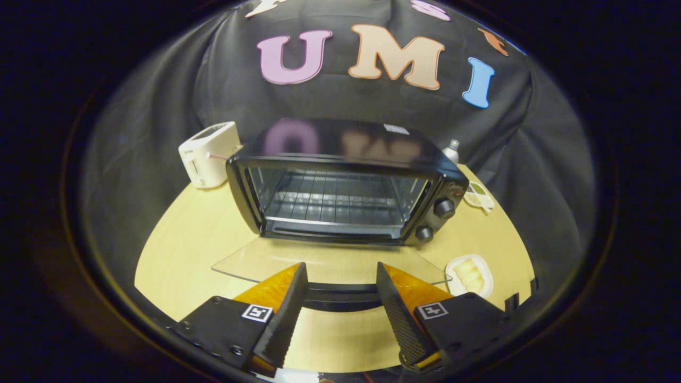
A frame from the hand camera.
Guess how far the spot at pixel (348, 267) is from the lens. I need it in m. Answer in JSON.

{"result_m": 0.295}

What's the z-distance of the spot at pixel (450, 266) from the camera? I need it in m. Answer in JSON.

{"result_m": 0.291}

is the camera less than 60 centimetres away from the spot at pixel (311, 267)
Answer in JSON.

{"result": true}

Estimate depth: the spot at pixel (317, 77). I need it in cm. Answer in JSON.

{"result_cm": 48.7}

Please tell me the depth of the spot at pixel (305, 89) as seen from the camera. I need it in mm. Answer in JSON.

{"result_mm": 523}

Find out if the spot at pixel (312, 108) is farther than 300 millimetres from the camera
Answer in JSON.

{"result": true}

